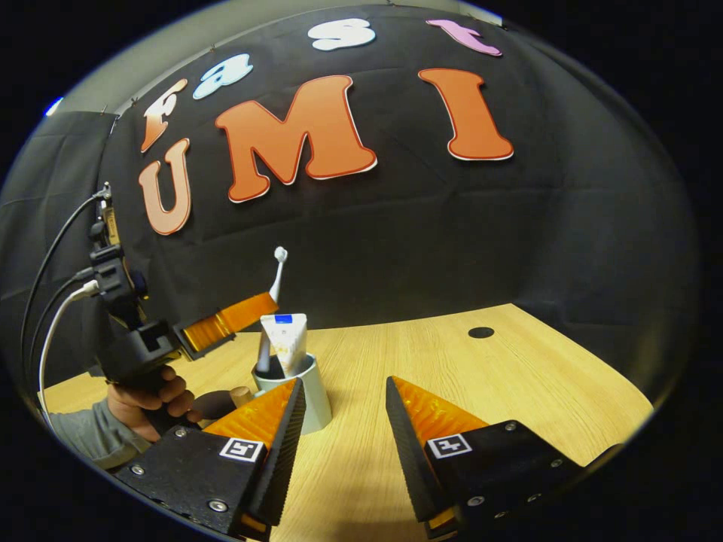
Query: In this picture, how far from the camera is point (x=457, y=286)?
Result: The depth is 487 millimeters.
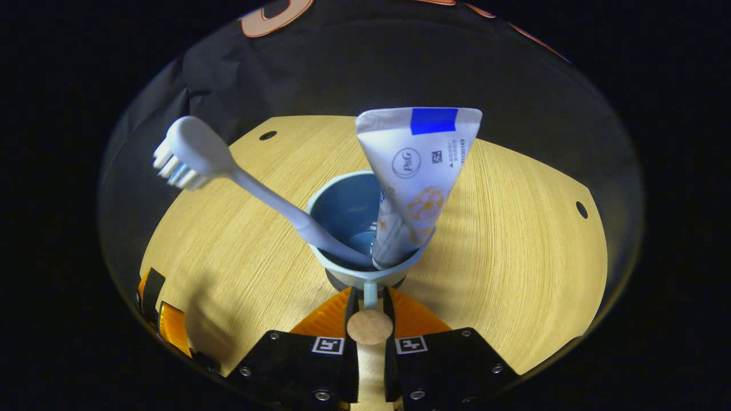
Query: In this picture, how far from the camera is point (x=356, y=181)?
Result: The depth is 164 millimeters.
